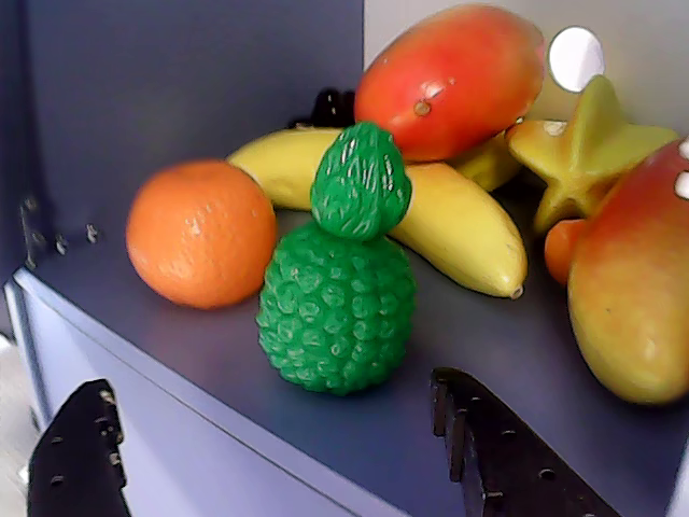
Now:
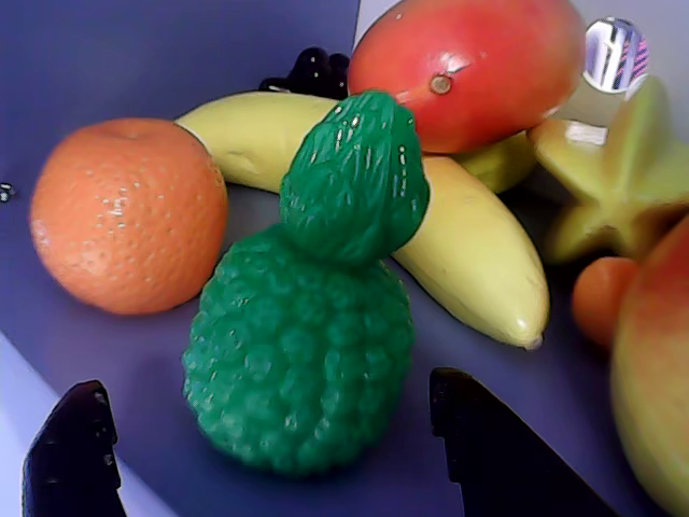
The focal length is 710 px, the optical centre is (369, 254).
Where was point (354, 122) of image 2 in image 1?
[352, 143]
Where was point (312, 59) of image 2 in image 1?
[329, 98]
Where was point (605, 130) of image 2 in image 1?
[566, 123]
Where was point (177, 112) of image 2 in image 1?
[226, 153]
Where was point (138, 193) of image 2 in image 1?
[209, 214]
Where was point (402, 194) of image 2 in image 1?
[390, 187]
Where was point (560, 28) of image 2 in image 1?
[513, 50]
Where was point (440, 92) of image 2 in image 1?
[422, 113]
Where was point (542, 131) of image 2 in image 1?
[514, 133]
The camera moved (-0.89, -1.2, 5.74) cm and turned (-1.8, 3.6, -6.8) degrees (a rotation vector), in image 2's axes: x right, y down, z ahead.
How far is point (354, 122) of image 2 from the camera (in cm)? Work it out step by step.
In image 1: (352, 143)
Lens distortion: small
With the camera's turn undone = (352, 143) rotated by (1.8, -3.6, 6.8) degrees = (322, 116)
Disparity in x = 322 − 354 = -32 px
Pixels from centre = 322 − 369 = -47 px
Depth = (focal length × move right − pixels from centre × move ahead) ÷ disparity = (710 × (-0.89) − (-47) × 5.74) ÷ (-32) = (-631.9 − (-269.78)) ÷ (-32) = -362.12 ÷ (-32) = 11.3 cm
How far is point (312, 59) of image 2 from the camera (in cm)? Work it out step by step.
In image 1: (329, 98)
Lens distortion: small
With the camera's turn undone = (329, 98) rotated by (1.8, -3.6, 6.8) degrees = (304, 67)
Disparity in x = 304 − 312 = -8 px, too small to triangulate
Depth by eye ≈ 27.2 cm
